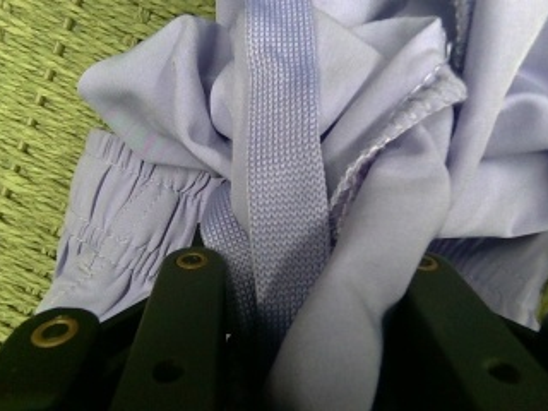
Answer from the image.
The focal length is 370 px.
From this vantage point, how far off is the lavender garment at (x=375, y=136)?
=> Roughly 81mm.
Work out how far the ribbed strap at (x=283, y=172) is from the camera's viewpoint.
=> About 80mm.
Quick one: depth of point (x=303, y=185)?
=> About 80mm from the camera.
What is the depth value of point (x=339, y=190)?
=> 80mm from the camera.
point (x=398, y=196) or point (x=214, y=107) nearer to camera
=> That's point (x=398, y=196).
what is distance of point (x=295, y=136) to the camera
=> Around 82mm.
